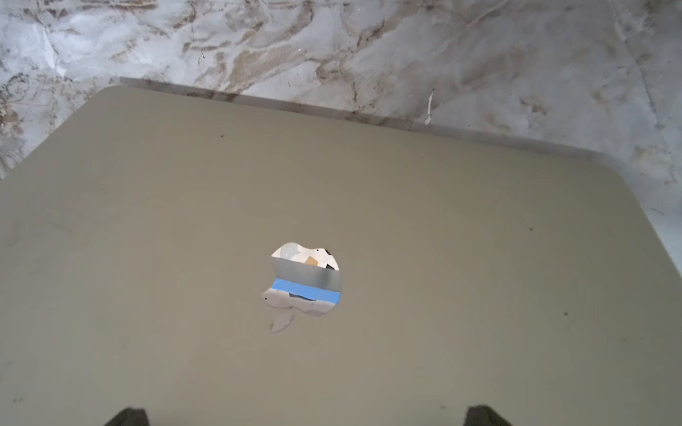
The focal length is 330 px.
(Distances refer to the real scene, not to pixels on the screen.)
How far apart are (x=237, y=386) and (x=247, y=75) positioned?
17.8 centimetres

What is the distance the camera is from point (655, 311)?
0.420 ft

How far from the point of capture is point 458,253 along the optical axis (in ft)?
0.443

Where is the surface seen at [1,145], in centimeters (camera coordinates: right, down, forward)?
(-24.6, -4.6, 22.1)

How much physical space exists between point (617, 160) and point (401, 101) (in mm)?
127

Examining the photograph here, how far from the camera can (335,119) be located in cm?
19.8

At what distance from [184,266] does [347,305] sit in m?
0.060

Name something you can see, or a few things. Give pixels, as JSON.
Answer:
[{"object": "apple logo", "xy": [304, 280]}]

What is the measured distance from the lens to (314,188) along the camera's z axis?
0.151m

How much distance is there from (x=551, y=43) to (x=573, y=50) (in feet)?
0.041

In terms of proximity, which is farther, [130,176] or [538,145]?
[538,145]

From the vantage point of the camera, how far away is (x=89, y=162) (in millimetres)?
146

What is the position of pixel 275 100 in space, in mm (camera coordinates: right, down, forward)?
(-42, -65, 211)

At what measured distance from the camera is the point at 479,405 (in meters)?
0.100

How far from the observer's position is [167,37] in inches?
8.19

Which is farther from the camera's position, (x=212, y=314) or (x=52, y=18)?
(x=52, y=18)

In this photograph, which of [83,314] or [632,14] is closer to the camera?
[83,314]

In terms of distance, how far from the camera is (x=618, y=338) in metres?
0.117
